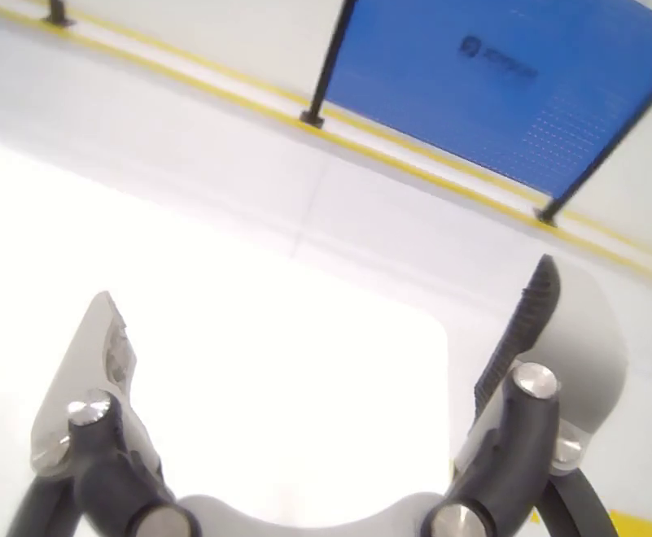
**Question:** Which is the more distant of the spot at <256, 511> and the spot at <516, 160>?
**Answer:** spot at <516, 160>

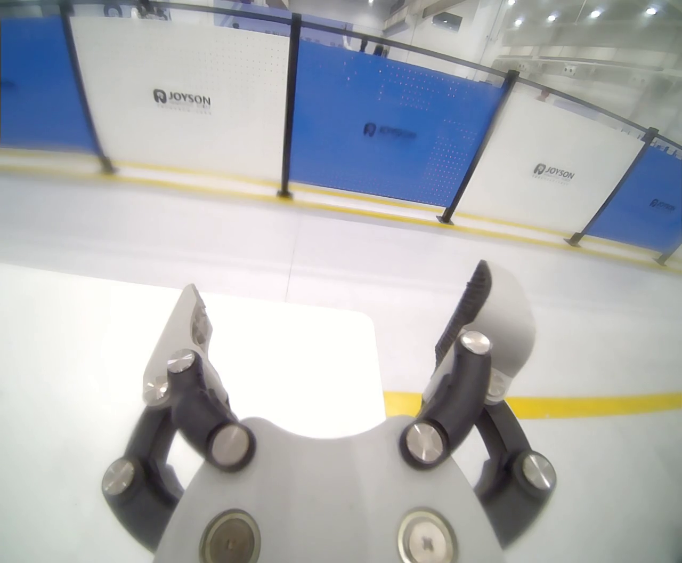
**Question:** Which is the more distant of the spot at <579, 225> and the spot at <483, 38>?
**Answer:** spot at <579, 225>

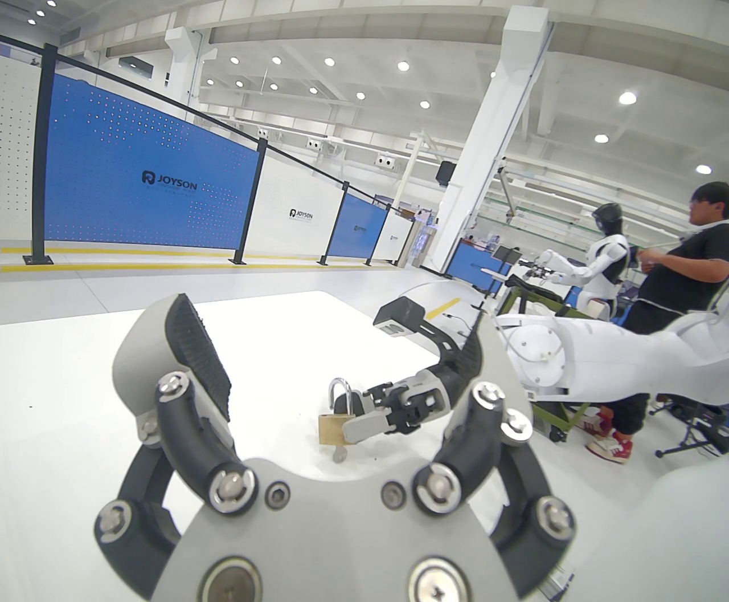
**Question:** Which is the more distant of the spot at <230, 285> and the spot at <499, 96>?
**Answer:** spot at <499, 96>

